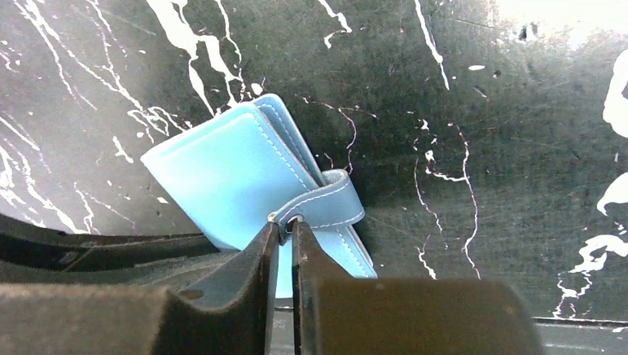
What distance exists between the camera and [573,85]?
0.11m

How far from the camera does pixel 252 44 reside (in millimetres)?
132

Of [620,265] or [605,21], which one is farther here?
[620,265]

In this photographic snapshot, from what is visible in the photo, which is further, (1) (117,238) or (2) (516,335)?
(1) (117,238)

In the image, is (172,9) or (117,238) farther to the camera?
(117,238)

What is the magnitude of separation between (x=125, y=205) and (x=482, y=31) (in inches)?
8.06

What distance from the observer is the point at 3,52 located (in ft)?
0.54

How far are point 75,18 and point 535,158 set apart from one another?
0.19 meters

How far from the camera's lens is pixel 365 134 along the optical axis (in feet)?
0.47

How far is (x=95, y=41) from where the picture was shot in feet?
0.48

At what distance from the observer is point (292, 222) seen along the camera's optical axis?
0.14 m

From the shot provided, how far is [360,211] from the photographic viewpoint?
157mm

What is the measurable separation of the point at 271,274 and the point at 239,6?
9.2 cm

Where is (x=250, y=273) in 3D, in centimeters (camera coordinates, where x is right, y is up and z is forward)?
(-1.6, -2.4, 8.7)

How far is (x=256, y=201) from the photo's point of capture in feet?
0.51

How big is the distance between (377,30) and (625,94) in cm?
7.8

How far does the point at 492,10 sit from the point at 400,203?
80 millimetres

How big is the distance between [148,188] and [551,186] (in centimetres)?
19.2

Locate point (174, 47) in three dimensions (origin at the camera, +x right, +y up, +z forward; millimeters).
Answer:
(-56, 52, 140)

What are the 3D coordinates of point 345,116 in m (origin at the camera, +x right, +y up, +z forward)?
(0.012, 0.024, 0.139)

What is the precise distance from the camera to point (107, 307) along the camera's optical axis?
31 millimetres

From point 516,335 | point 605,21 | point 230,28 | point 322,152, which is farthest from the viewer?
point 322,152

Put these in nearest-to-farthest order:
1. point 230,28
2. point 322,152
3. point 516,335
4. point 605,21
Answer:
point 516,335 < point 605,21 < point 230,28 < point 322,152
